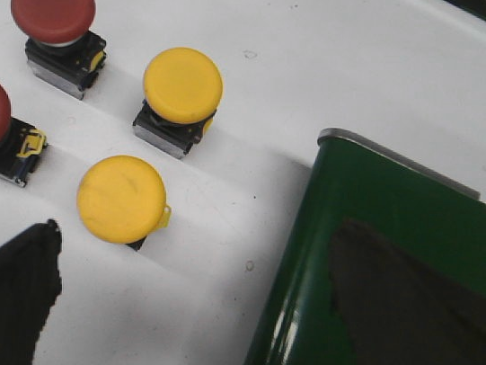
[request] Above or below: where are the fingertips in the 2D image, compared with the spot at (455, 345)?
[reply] above
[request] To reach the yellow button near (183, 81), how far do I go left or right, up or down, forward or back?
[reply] left by 0.2 inches; up by 1.2 inches; forward by 4.4 inches
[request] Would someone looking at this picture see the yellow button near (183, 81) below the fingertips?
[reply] no
